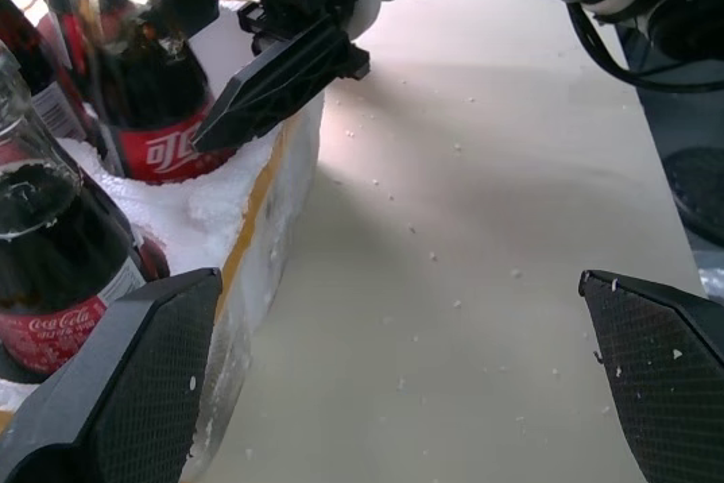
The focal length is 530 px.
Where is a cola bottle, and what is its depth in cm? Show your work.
Pixel: (144, 85)
Edge pixels: (72, 66), (178, 28)
Size in the image = √((178 - 72)² + (66 - 28)²) = 113 px
Real size ≈ 4.3 cm
Distance = focal length × real size / size in the image = 530 × 4.3 / 113 = 20.2 cm
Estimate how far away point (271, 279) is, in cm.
26.9
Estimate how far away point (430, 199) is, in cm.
33.9
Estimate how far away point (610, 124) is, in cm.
40.1
